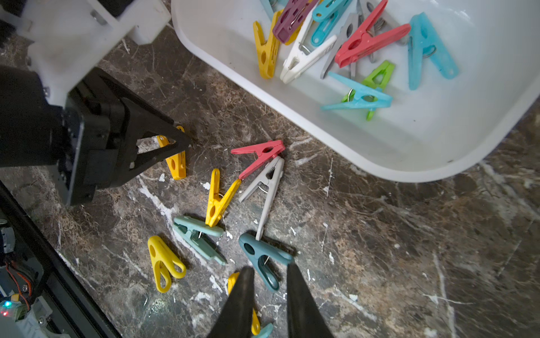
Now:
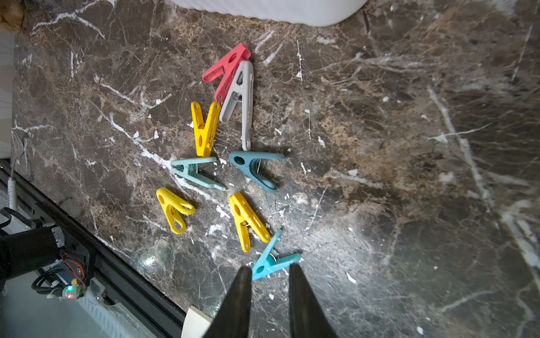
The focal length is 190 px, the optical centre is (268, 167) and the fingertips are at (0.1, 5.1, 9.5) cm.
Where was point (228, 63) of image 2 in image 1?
[262, 152]
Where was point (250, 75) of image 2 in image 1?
[280, 173]
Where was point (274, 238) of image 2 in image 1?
[265, 332]
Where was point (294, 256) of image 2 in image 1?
out of view
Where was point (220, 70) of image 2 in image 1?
[251, 152]
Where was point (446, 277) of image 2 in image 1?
out of view
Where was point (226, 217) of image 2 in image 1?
[218, 290]
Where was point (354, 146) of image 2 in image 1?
[360, 274]
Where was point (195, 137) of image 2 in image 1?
[207, 203]
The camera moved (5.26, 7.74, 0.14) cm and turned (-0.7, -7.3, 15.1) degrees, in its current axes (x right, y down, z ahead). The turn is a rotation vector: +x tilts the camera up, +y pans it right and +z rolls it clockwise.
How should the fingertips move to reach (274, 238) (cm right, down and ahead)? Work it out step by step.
In image 1: (265, 332)
Lens distortion: small
With the camera's turn undone = (265, 332) rotated by (0.7, 7.3, -15.1) degrees = (332, 323)
Disparity in y = 323 − 238 = 85 px
Pixels from centre = 323 − 167 = 156 px
Depth = (focal length × move down − pixels from centre × move ahead) ÷ disparity = (190 × 7.74 − 156 × 0.14) ÷ 85 = (1470.6 − 21.84) ÷ 85 = 1448.76 ÷ 85 = 17.0 cm
Right of the camera ≈ 0.5 cm
Down from the camera ≈ 5.9 cm
Offset = (right, down, depth) − fingertips = (0.5, 5.9, 17.0) − (0.1, 5.1, 9.5) = (0.4, 0.8, 7.5) cm
Would the fingertips close on that exact spot? no
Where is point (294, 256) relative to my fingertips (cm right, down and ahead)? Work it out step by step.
In image 1: out of view, so can't triangulate
Depth ≈ 17.8 cm
Right of the camera ≈ 2.4 cm
Down from the camera ≈ 7.8 cm
Offset = (right, down, depth) − fingertips = (2.4, 7.8, 17.8) − (0.1, 5.1, 9.5) = (2.3, 2.7, 8.3) cm
Would the fingertips close on that exact spot? no
